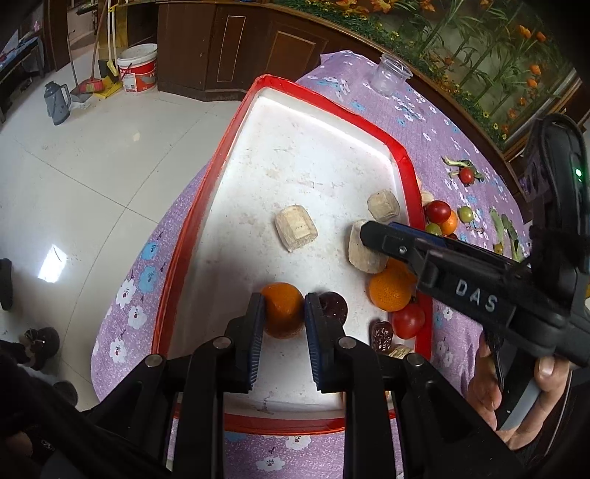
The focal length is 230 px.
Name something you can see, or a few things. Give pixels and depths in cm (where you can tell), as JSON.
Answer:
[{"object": "white tray", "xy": [229, 155]}, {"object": "small orange", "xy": [282, 308], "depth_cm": 11.9}]

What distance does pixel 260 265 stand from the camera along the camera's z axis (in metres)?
0.158

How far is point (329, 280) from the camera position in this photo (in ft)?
0.566

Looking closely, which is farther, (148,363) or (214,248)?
(214,248)

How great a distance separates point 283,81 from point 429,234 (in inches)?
8.21

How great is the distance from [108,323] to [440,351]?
1.049 ft

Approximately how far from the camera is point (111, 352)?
4.35 inches

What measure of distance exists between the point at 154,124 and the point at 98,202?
1.943ft

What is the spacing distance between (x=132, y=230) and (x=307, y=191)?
956 millimetres

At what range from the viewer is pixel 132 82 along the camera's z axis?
3.433 ft

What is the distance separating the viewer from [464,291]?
0.067m

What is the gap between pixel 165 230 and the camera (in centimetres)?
16.1

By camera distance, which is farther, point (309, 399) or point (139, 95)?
point (139, 95)

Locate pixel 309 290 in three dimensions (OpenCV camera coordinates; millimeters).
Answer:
(19, 36, 164)

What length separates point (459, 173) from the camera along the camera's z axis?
1.156ft

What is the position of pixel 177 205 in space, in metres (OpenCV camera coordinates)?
(-0.086, -0.030, 0.169)

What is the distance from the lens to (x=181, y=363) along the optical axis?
2.71 inches

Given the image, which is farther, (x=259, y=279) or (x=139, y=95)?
(x=139, y=95)
